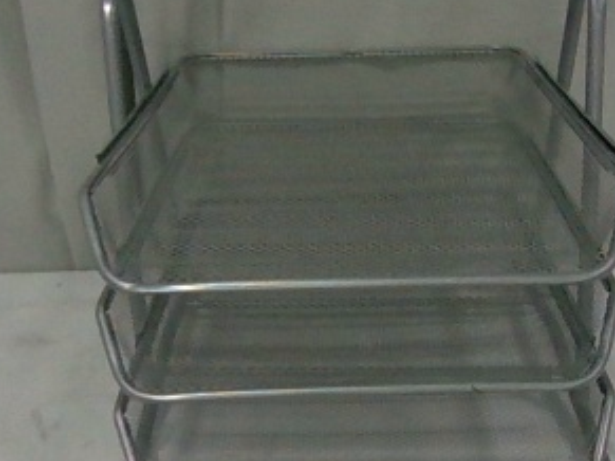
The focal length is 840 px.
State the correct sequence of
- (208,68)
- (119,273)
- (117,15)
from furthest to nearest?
(208,68) > (117,15) > (119,273)

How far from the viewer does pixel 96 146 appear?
66.9cm

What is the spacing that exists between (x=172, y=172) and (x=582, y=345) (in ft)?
0.99

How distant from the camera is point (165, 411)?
0.55 m

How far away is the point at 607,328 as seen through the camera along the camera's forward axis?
16.48 inches

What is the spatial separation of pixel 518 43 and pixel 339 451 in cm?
35.5

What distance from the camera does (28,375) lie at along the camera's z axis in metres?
0.59

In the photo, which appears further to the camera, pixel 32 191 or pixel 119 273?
pixel 32 191

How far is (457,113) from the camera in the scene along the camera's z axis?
2.281 feet

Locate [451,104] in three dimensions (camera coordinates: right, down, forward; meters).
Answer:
(0.115, -0.099, 0.692)

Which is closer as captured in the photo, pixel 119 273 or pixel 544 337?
pixel 119 273

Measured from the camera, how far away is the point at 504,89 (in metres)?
0.68

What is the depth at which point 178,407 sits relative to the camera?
0.55 meters

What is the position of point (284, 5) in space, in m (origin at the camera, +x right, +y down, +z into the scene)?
(-0.018, -0.167, 0.658)

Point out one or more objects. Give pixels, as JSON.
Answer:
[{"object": "rack", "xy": [358, 273]}]

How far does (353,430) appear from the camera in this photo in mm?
525

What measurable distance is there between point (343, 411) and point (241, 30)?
304mm

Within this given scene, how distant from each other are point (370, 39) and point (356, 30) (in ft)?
0.04
